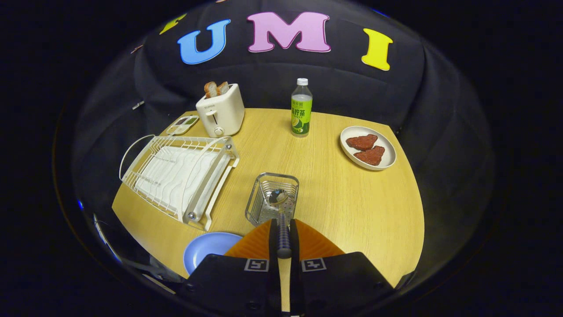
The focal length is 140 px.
Please determine how far apart the white oval dish at (387, 154) and the white toaster at (221, 112) are. [m] Format: JSON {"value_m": 0.561}
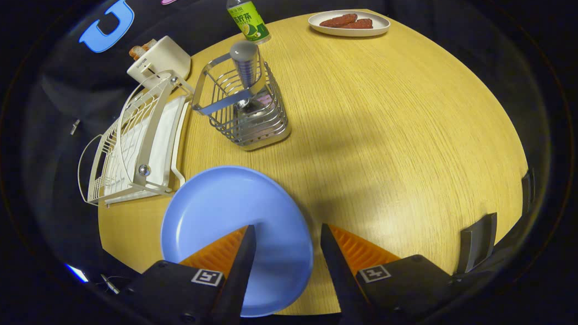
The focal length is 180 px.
Please determine how far apart the tabletop at (382, 133) and the plate at (228, 211) are. [m] Format: JSON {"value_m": 0.197}
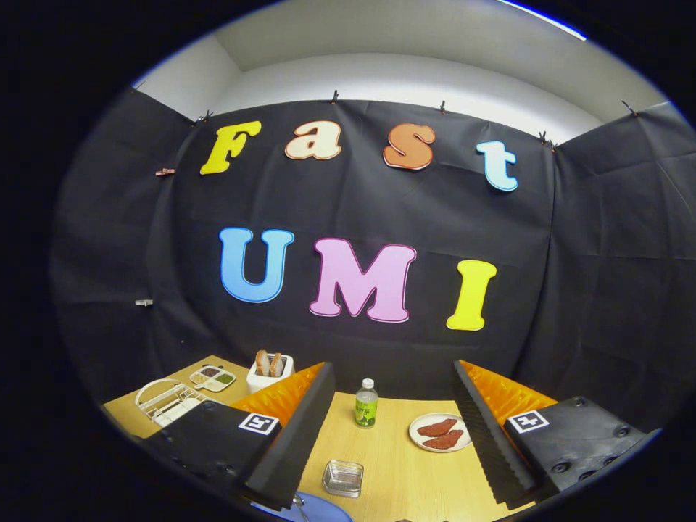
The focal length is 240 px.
Please determine how far apart the green-labelled bottle at (365, 403) and the spot at (512, 268) are. [m] Format: JSON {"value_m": 0.764}
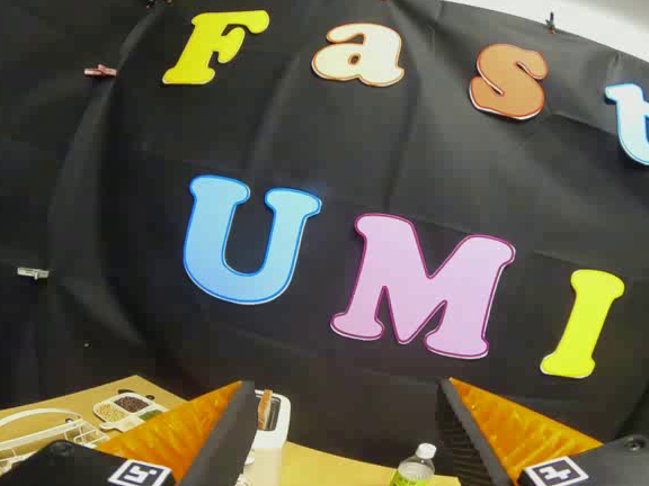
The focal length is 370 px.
Please determine how far apart the spot at (231, 365) and the small bottle at (405, 483) are. [m] Format: JSON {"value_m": 0.521}
